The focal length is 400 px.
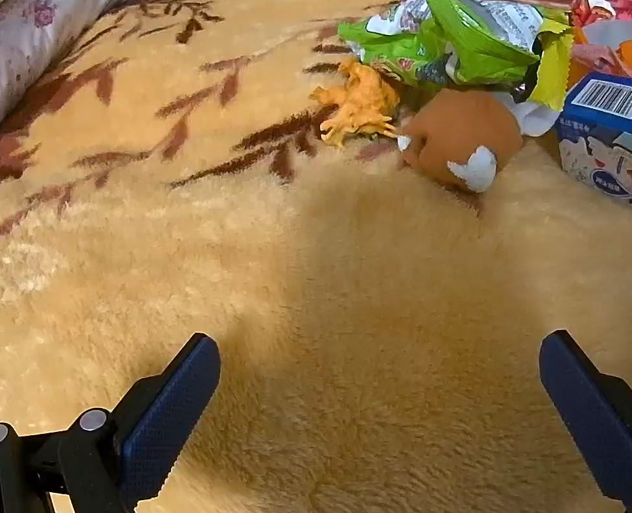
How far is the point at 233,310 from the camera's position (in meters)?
0.148

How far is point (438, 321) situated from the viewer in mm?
135

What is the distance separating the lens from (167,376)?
92 mm

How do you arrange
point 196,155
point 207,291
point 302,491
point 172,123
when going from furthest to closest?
1. point 172,123
2. point 196,155
3. point 207,291
4. point 302,491

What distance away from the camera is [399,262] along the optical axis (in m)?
0.156

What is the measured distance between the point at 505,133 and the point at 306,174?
0.102m

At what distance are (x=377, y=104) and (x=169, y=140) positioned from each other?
0.462 ft

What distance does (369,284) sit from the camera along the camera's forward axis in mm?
150

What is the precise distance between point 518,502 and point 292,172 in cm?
18.1

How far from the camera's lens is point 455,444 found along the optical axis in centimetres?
10.8

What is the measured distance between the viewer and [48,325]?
0.485ft

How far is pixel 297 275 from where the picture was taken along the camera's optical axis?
157mm

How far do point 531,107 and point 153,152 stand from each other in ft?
0.752

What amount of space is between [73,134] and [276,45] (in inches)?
7.54

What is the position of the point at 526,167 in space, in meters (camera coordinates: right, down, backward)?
(0.120, -0.051, -0.203)

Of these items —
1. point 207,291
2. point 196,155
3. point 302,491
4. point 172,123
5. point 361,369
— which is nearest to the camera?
point 302,491

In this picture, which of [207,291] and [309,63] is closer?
[207,291]

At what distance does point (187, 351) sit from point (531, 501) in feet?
0.361

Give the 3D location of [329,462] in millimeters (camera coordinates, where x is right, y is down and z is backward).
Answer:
(2, 63, -111)

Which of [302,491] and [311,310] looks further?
[311,310]

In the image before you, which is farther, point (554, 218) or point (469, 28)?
point (554, 218)

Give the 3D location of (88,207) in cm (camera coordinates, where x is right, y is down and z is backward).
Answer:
(-13.1, -2.5, -20.1)

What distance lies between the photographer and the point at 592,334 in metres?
0.119
